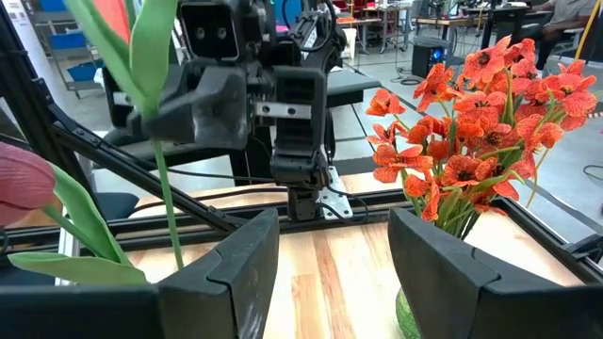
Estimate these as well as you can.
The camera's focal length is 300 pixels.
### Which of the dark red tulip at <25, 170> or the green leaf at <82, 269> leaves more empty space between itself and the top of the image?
the green leaf

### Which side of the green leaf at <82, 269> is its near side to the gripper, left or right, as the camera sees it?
right

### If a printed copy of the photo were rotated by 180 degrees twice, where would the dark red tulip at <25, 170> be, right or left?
left

